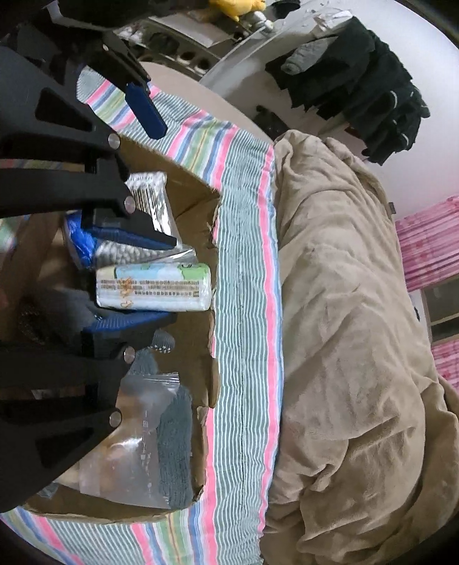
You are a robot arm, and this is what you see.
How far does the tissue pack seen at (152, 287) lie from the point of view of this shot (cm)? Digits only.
10.6

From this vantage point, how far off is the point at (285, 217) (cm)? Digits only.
39.2

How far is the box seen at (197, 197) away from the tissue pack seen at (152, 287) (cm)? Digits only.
12.2

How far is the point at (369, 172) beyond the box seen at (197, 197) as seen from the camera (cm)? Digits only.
30.9

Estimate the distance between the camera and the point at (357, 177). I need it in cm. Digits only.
50.1

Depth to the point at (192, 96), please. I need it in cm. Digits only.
38.2

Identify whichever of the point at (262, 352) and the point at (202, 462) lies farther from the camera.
point at (262, 352)

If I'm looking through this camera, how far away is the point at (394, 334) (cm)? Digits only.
24.3

